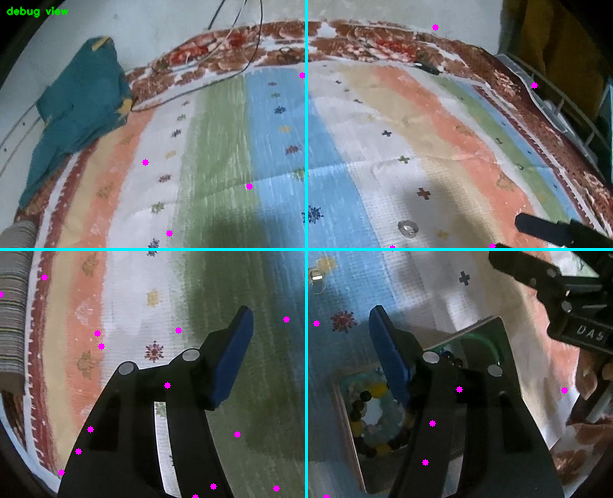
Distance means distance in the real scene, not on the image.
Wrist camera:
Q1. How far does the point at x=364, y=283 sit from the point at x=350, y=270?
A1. 2 centimeters.

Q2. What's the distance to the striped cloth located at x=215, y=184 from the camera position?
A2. 27 centimeters.

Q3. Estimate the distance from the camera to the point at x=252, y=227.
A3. 24 centimeters.

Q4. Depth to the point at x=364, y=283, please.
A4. 22 centimeters.

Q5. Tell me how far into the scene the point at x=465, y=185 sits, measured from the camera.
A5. 27 centimeters.

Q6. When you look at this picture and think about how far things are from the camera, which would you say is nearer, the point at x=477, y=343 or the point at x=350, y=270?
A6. The point at x=477, y=343.

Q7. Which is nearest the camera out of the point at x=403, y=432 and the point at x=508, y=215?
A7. The point at x=403, y=432.

